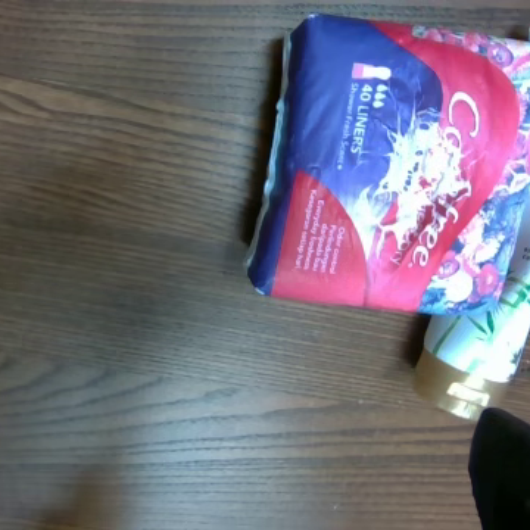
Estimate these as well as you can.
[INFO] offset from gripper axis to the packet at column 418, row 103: 9.1 centimeters right and 4.4 centimeters up
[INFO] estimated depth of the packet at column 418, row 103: 20.8 centimeters
